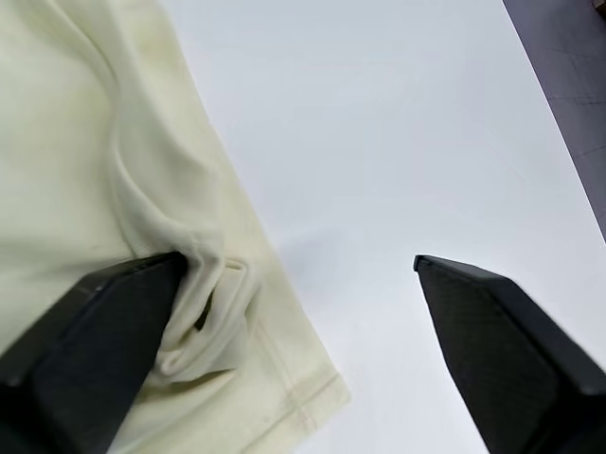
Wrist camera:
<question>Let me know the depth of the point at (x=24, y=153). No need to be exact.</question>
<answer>I'd say 3 in.</answer>
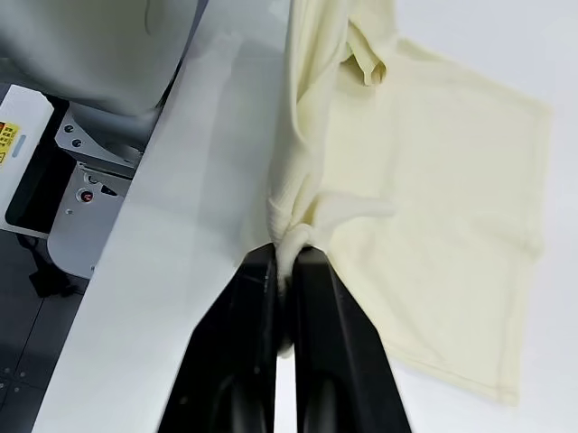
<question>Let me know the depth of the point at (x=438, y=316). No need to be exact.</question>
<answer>I'd say 10 in.</answer>
